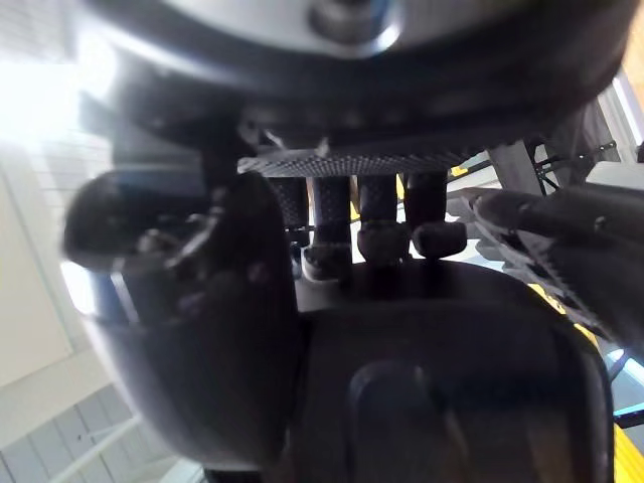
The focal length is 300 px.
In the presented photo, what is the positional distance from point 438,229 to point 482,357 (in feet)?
0.18

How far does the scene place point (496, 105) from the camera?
5.6 centimetres

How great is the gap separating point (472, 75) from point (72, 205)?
3.11 inches

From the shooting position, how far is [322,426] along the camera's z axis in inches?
2.92

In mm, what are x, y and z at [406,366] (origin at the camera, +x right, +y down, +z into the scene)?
(20, 29, 77)

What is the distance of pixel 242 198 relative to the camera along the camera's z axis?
0.06 meters

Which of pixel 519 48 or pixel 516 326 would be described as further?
pixel 516 326

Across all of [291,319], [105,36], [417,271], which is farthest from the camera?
[417,271]

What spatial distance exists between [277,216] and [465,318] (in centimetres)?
5.9

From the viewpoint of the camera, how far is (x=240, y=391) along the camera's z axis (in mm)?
65

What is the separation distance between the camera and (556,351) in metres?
0.08

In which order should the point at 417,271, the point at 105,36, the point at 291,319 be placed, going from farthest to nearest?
1. the point at 417,271
2. the point at 291,319
3. the point at 105,36

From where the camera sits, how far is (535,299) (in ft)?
0.30

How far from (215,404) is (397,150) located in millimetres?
67

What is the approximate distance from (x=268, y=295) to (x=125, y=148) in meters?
0.04

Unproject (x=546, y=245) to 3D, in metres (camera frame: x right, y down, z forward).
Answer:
(0.086, -0.002, 0.118)

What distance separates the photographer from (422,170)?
0.09 m

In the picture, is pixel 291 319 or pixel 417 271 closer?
pixel 291 319

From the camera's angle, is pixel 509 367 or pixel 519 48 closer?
pixel 519 48

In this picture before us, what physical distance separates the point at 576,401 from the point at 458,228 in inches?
2.63

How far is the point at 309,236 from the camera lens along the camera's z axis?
12.6 centimetres

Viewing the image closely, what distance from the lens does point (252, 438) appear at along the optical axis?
0.230ft

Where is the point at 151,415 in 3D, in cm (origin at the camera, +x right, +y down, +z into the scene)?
(-3.7, 3.5, 6.4)
